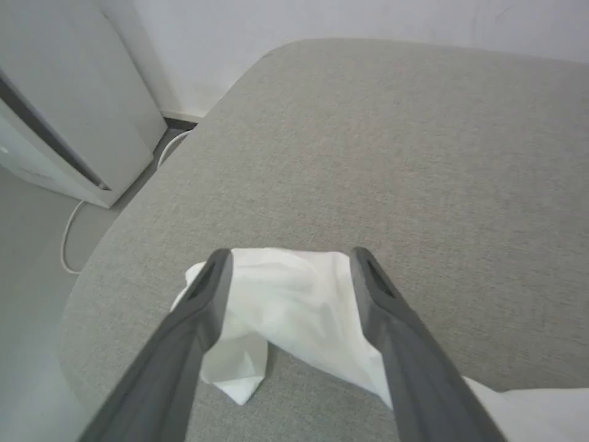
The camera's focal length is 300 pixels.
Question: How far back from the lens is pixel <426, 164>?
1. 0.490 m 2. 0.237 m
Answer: 2

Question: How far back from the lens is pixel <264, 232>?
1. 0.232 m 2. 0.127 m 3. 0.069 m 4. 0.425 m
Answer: 1

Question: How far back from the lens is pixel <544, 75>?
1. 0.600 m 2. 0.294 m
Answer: 2

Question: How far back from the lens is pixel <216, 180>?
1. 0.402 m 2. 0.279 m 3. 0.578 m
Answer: 2

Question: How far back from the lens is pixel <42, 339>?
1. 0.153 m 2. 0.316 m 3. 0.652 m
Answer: 3

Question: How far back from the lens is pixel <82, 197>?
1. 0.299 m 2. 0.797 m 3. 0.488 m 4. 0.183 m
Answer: 2

